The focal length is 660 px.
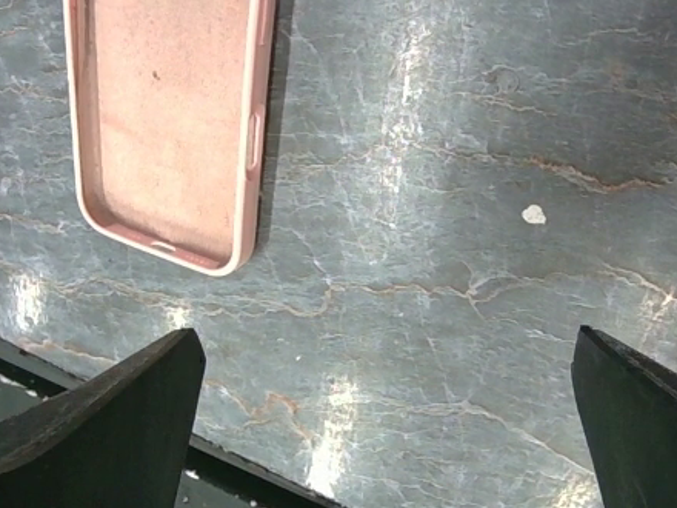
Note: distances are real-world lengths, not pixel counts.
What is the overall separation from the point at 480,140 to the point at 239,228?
0.09 metres

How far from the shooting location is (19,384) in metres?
0.35

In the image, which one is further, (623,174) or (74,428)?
(623,174)

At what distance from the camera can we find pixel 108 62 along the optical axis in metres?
0.25

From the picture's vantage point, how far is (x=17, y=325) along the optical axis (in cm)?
33.1

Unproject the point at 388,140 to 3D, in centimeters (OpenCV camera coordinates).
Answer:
(1.7, -3.6, 21.3)

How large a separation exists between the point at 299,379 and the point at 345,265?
5.7cm

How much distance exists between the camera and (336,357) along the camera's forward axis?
0.834 ft

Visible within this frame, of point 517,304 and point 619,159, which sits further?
point 517,304

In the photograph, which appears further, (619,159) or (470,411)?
(470,411)

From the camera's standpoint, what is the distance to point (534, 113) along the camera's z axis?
190mm

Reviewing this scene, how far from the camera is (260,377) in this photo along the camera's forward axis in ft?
0.90

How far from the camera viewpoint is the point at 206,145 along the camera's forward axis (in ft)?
0.79

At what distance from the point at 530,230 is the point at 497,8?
66 mm

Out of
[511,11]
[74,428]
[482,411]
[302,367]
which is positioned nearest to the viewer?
[74,428]

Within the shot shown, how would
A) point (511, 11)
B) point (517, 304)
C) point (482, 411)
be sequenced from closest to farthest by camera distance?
1. point (511, 11)
2. point (517, 304)
3. point (482, 411)

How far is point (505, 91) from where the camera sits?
7.55 inches

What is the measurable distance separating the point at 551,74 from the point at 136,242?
0.17 metres

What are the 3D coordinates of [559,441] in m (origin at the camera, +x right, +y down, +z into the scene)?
(0.077, 0.065, 0.225)

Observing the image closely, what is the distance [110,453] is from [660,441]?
0.274 feet

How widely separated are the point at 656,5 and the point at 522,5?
0.115 feet

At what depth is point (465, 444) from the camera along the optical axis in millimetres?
242

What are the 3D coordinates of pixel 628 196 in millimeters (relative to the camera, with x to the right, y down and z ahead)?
(85, -17, 187)
